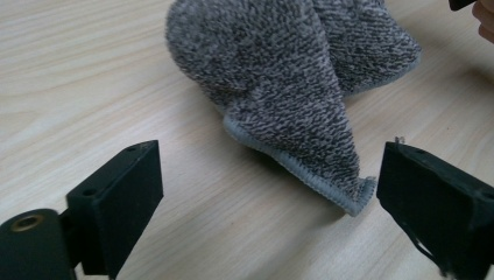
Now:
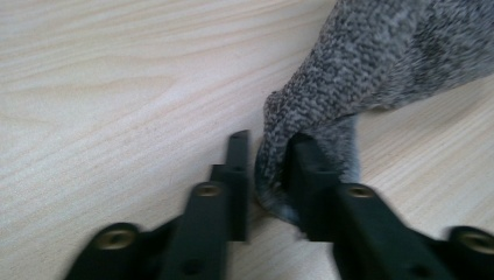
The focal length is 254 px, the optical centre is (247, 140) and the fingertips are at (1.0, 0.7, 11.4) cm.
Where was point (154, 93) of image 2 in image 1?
[13, 130]
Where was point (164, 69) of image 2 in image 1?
[29, 104]
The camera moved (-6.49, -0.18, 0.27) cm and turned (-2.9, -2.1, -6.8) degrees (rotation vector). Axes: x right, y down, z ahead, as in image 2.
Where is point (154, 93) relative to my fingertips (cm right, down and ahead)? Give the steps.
Same point in image 1: (13, 130)
Lens distortion: small
With the camera's turn undone = (13, 130) rotated by (2.9, 2.1, 6.8) degrees = (32, 91)
Parallax in x = 32 - 154 = -122 px
Pixels from centre = 32 - 247 = -215 px
Depth = (focal length * move right - pixels from centre * move ahead) / parallax = (254 * (-6.49) - (-215) * 0.27) / (-122) = (-1648.46 - (-58.05)) / (-122) = -1590.41 / (-122) = 13.0 cm
Right of the camera = (x - centre x) * depth / focal length = (154 - 247) * 13.0 / 254 = -4.8 cm
Down from the camera = (y - centre y) * depth / focal length = (93 - 140) * 13.0 / 254 = -2.4 cm
From the fingertips = (right, down, depth) - fingertips = (-4.8, -2.4, 13.0) - (1.0, 0.7, 11.4) = (-5.8, -3.1, 1.6) cm
Would the fingertips close on that exact spot? no
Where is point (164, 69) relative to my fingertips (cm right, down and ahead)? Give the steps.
Same point in image 1: (29, 104)
Lens distortion: small
With the camera's turn undone = (29, 104) rotated by (2.9, 2.1, 6.8) degrees = (49, 67)
Parallax in x = 49 - 164 = -115 px
Pixels from centre = 49 - 247 = -198 px
Depth = (focal length * move right - pixels from centre * move ahead) / parallax = (254 * (-6.49) - (-198) * 0.27) / (-115) = (-1648.46 - (-53.46)) / (-115) = -1595 / (-115) = 13.9 cm
Right of the camera = (x - centre x) * depth / focal length = (164 - 247) * 13.9 / 254 = -4.5 cm
Down from the camera = (y - centre y) * depth / focal length = (69 - 140) * 13.9 / 254 = -3.9 cm
From the fingertips = (right, down, depth) - fingertips = (-4.5, -3.9, 13.9) - (1.0, 0.7, 11.4) = (-5.5, -4.6, 2.5) cm
Would the fingertips close on that exact spot? no
